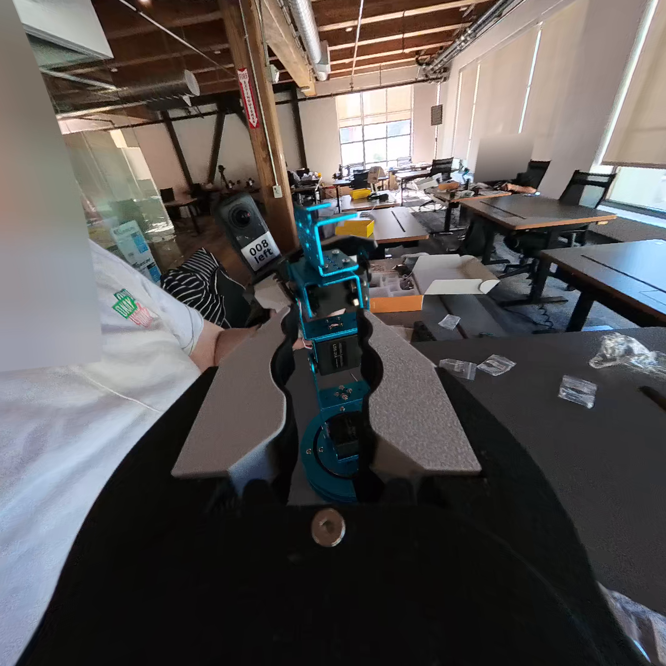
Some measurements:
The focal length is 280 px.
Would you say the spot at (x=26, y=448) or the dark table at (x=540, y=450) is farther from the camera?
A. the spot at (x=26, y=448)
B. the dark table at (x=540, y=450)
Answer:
B
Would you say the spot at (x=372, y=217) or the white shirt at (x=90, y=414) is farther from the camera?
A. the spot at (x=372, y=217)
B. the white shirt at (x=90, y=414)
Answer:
A
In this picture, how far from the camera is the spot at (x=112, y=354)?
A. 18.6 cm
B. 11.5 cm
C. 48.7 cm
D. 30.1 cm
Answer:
D
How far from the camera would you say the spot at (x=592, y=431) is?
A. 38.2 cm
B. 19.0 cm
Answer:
A
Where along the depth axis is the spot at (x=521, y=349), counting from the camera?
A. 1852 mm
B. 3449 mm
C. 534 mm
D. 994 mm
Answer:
C
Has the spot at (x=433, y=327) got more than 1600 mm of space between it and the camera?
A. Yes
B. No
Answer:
B
